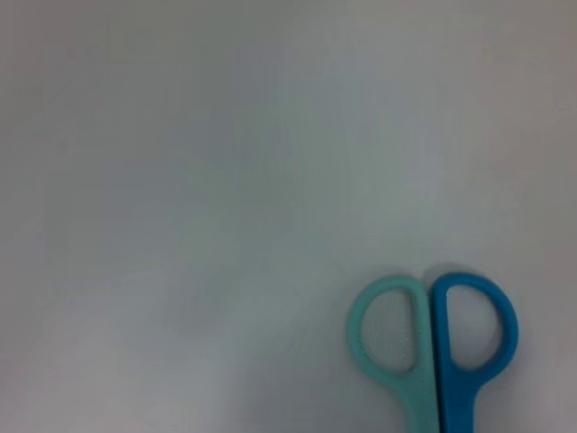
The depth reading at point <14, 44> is 21.5 cm.
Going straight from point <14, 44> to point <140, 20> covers 4.6 cm.
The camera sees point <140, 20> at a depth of 21.3 cm.
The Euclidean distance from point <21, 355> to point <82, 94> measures 9.0 cm.
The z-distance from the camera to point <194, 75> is 20.8 cm.
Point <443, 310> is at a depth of 18.5 cm.
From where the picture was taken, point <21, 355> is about 19.7 cm away.
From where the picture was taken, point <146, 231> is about 20.0 cm away.
